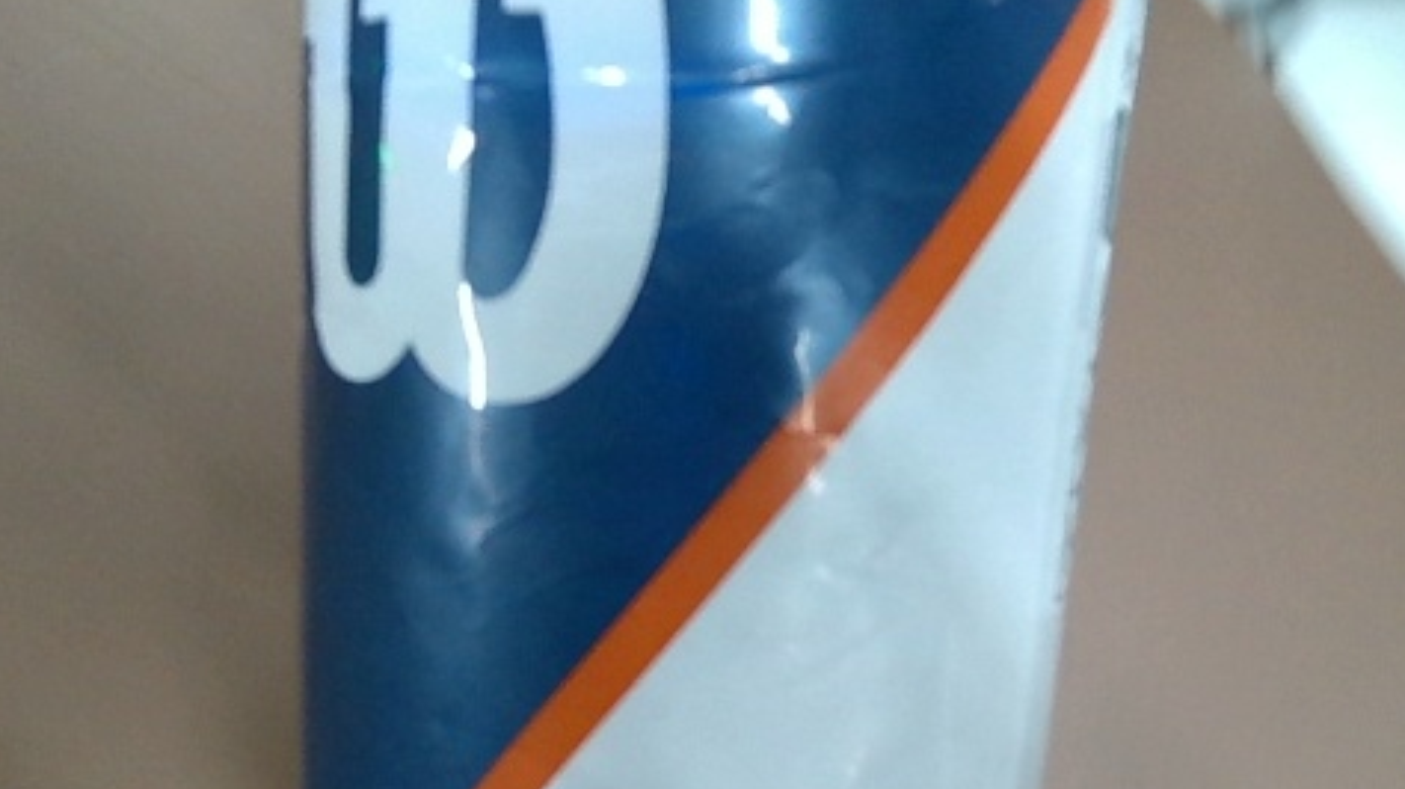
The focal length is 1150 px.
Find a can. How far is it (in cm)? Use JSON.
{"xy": [715, 90], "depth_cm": 7.8}
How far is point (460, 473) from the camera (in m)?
0.085
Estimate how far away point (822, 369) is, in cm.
8.3
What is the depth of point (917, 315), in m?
0.084
